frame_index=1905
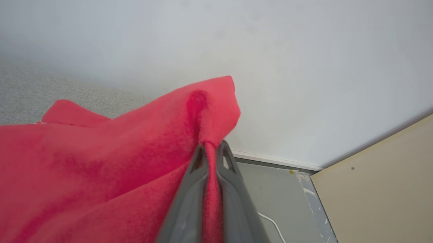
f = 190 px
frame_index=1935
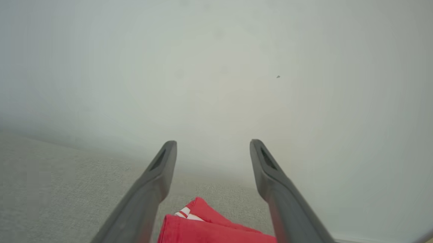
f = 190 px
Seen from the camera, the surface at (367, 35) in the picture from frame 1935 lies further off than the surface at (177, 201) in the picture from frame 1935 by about 0.061 m.
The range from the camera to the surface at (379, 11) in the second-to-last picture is 0.340 m.
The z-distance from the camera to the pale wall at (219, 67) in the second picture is 0.368 m.
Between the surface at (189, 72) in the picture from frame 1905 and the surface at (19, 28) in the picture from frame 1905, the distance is 0.275 m.
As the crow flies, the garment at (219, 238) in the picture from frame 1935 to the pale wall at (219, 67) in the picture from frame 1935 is 0.295 m.
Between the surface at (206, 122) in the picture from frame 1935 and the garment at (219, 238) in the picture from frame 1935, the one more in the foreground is the garment at (219, 238) in the picture from frame 1935.
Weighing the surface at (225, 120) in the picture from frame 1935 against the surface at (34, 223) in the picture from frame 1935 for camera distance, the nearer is the surface at (34, 223) in the picture from frame 1935.
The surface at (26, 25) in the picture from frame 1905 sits 0.288 m from the camera.
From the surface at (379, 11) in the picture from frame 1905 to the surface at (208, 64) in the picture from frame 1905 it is 0.329 m.
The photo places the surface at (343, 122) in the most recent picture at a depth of 0.412 m.
